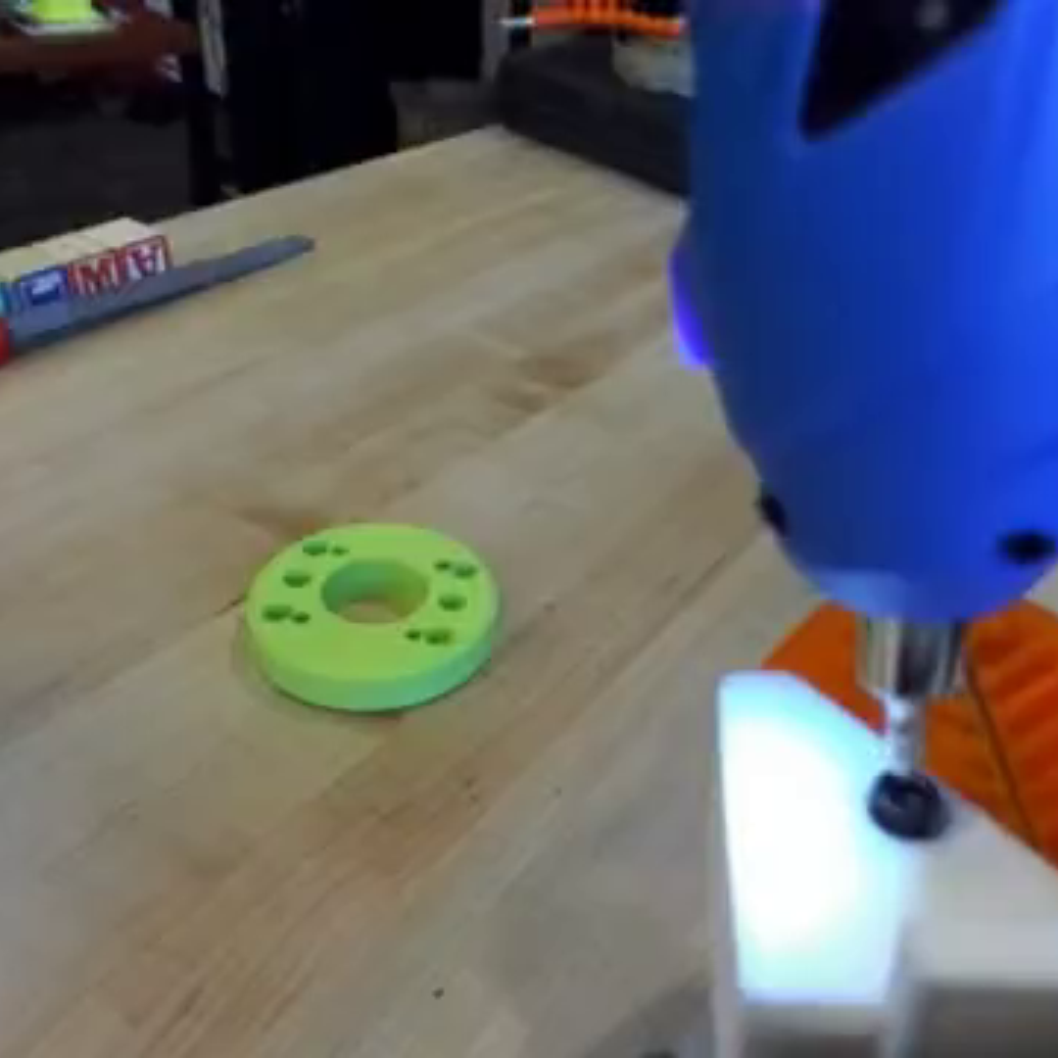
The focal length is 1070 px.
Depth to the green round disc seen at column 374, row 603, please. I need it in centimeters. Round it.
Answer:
41 centimetres
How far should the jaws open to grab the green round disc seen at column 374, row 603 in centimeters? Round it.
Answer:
9 centimetres
